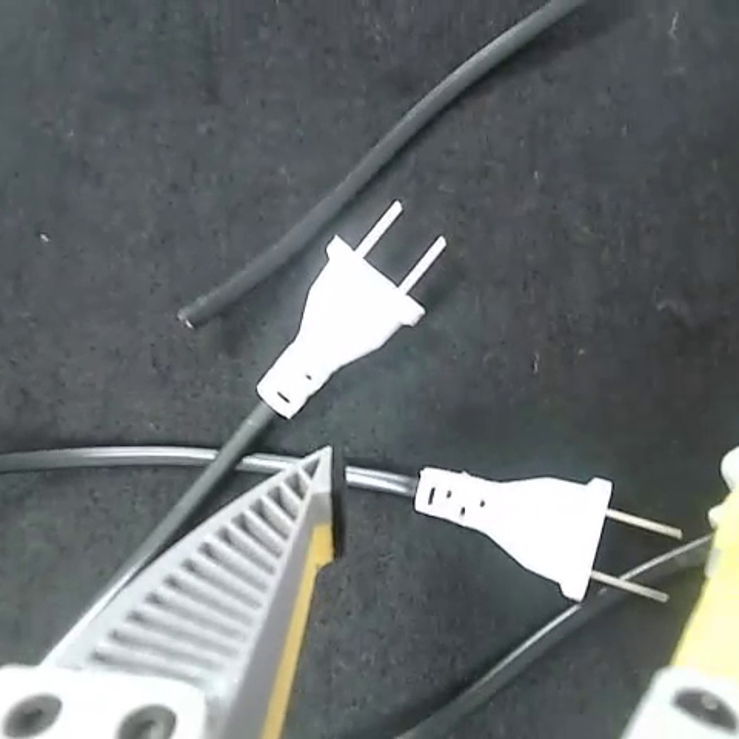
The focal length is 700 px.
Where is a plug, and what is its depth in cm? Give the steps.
Position in the image: (357, 308)
Edges: (309, 293), (392, 334)
Size in the image = √((392 - 309)² + (334 - 293)²) = 93 px
True size ≈ 2.0 cm
Depth = focal length × true size / size in the image = 700 × 2.0 / 93 = 15.1 cm
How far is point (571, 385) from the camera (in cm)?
15.1
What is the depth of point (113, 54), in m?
0.170
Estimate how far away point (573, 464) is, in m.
0.149
